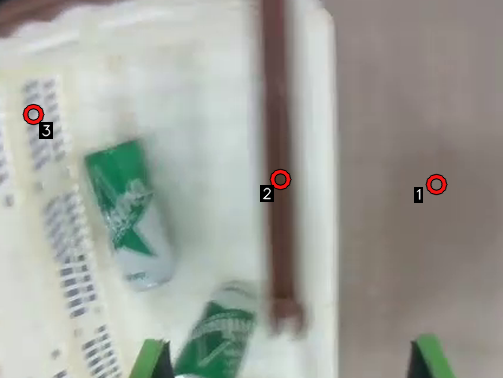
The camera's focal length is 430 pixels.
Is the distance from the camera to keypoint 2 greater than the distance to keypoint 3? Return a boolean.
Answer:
false
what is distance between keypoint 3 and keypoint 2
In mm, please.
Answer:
approx 276 millimetres
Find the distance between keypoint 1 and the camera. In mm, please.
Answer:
Roughly 326 millimetres from the viewpoint.
